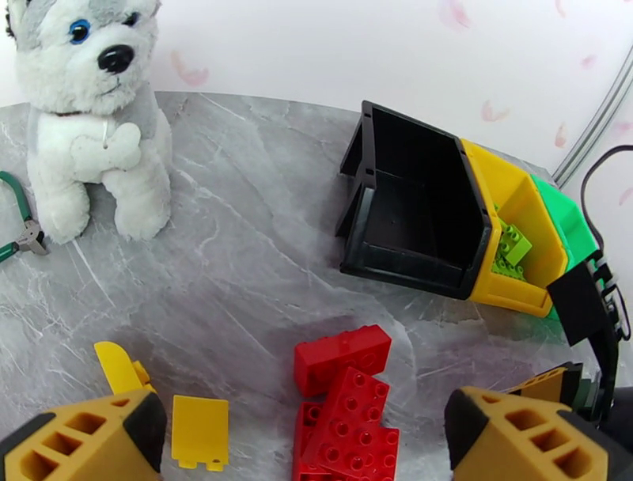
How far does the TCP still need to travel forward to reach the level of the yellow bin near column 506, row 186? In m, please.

0.296 metres.

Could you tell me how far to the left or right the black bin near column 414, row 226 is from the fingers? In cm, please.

11.1 centimetres right.

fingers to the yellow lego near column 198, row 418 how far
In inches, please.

4.0 inches.

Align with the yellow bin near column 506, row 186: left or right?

Right.

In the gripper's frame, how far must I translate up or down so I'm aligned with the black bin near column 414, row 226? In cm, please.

4.9 centimetres down.

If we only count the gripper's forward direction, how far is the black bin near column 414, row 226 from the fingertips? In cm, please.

24.8 centimetres.

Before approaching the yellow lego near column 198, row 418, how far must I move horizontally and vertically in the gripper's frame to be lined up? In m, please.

0.062 metres left; 0.071 metres down.

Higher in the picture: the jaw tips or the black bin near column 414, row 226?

The black bin near column 414, row 226.

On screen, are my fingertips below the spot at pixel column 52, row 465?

No.

